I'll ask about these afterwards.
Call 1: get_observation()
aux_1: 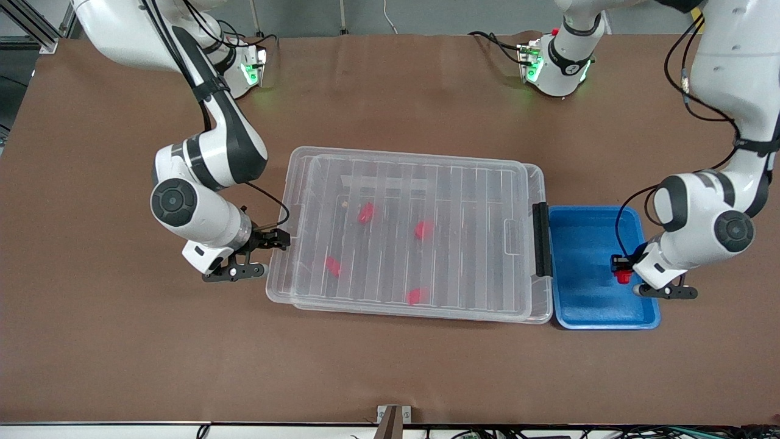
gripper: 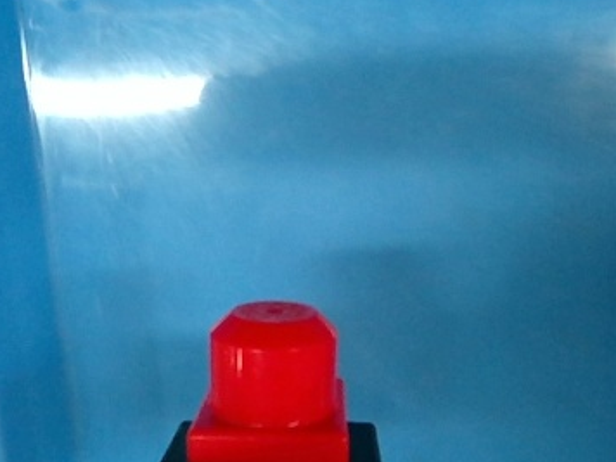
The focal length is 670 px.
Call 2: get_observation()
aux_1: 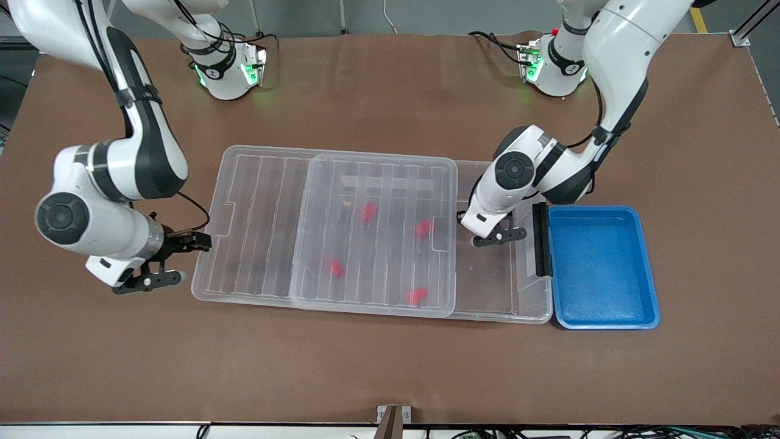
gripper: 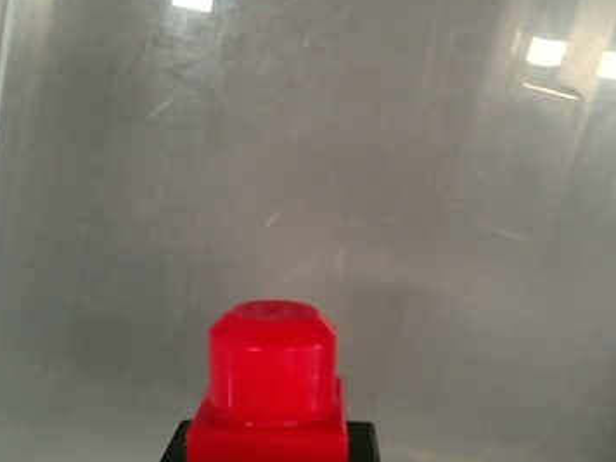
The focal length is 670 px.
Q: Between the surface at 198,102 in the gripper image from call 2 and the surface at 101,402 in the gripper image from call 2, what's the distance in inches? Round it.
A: 4 in.
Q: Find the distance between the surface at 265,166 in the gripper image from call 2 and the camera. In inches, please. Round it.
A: 8 in.
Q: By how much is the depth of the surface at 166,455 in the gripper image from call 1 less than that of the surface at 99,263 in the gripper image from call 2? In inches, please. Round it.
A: 2 in.
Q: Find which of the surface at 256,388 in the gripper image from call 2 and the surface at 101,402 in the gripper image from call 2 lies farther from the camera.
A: The surface at 101,402 in the gripper image from call 2.
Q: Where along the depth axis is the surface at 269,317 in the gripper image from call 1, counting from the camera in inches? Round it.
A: 5 in.
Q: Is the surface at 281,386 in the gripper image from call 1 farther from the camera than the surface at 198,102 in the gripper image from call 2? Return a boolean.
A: False
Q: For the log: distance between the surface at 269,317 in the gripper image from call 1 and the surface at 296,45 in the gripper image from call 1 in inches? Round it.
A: 4 in.
